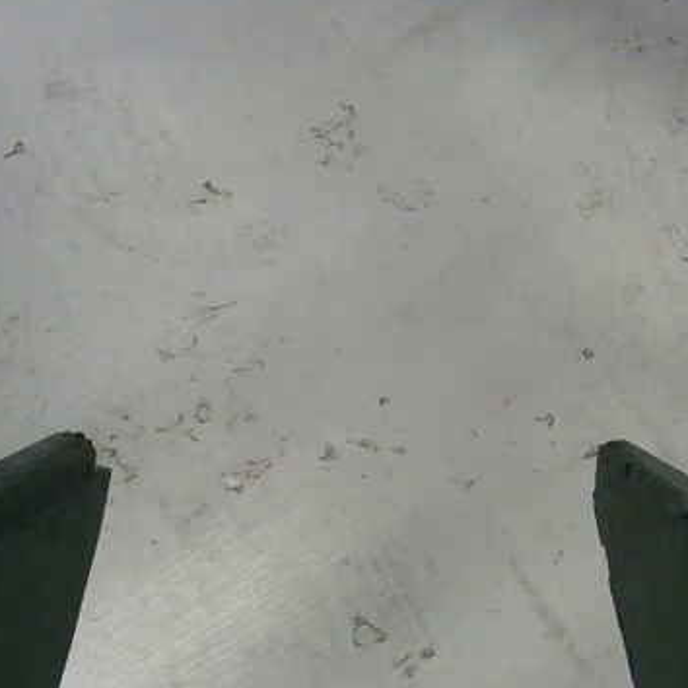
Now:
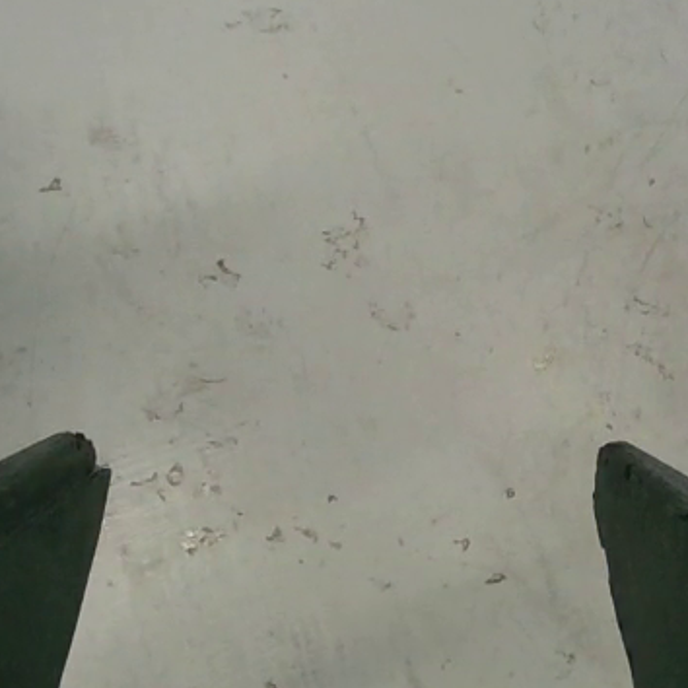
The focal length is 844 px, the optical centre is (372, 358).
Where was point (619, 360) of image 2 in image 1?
[677, 187]
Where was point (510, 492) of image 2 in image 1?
[587, 354]
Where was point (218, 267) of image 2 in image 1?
[206, 189]
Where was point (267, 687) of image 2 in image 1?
[355, 622]
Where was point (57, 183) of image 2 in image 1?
[20, 146]
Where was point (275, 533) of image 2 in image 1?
[327, 451]
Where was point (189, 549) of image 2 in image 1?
[234, 487]
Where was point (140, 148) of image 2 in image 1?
[99, 92]
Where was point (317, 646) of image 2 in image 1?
[403, 565]
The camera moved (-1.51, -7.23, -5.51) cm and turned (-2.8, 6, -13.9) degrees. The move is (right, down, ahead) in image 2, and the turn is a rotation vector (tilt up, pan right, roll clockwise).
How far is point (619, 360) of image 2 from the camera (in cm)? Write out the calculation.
In image 1: (677, 187)
Lens distortion: small
With the camera's turn undone = (677, 187) rotated by (2.8, -6, 13.9) degrees = (619, 217)
Shift in y = 217 - 360 = -143 px
Pixels from centre = 217 - 358 = -141 px
Depth = (focal length · move down - pixels from centre · move ahead) / shift = (844 · (-7.23) - (-141) · (-5.51)) / (-143) = (-6102.12 - 776.91) / (-143) = -6879.03 / (-143) = 48.1 cm
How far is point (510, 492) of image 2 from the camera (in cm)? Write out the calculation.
In image 1: (587, 354)
Lens distortion: small
With the camera's turn undone = (587, 354) rotated by (2.8, -6, 13.9) degrees = (496, 354)
Shift in y = 354 - 492 = -138 px
Pixels from centre = 354 - 358 = -4 px
Depth = (focal length · move down - pixels from centre · move ahead) / shift = (844 · (-7.23) - (-4) · (-5.51)) / (-138) = (-6102.12 - 22.04) / (-138) = -6124.16 / (-138) = 44.4 cm
